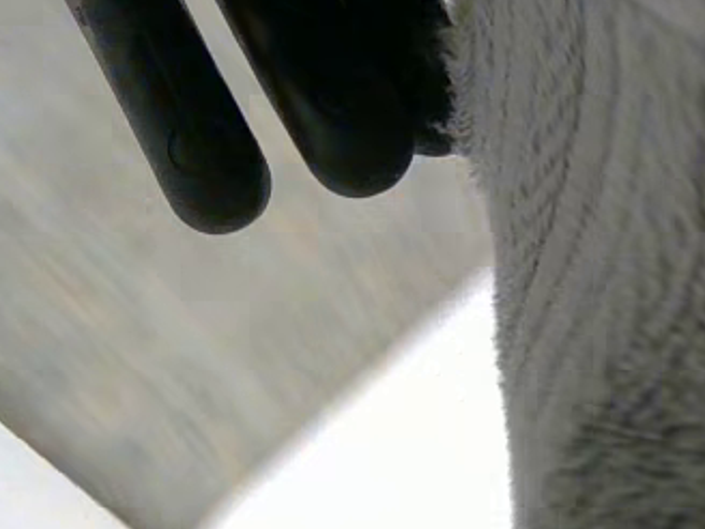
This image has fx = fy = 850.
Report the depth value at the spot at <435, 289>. 27.6 inches
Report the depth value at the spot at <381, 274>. 27.3 inches
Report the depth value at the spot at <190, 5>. 24.5 inches
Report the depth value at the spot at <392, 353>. 28.0 inches
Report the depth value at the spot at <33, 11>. 24.0 inches
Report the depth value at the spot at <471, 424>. 21.3 inches
